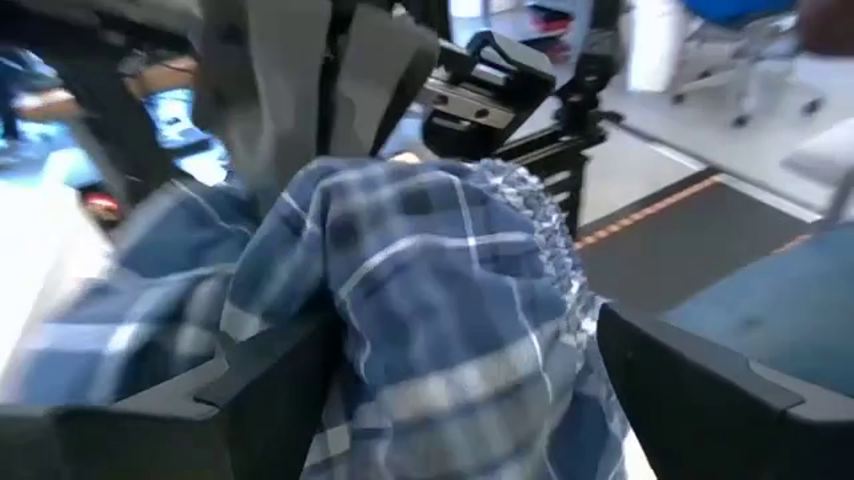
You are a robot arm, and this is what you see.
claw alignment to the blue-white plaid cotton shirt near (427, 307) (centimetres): left: 1.1, then up: 1.4
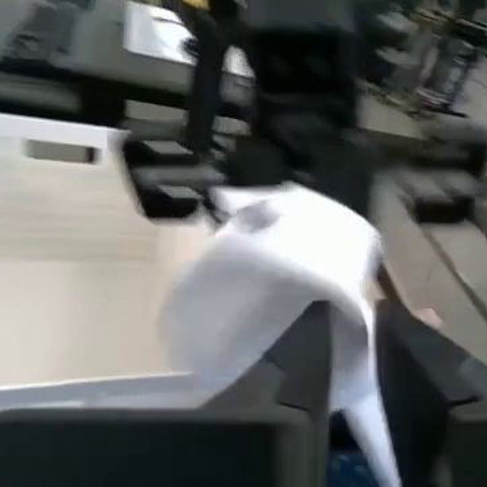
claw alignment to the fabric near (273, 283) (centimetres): left: 1.9, then up: 0.6
